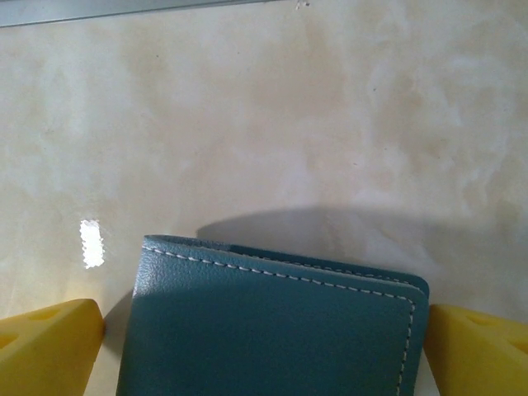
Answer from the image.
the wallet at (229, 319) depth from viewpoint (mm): 77
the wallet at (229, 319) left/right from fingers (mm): 8 left
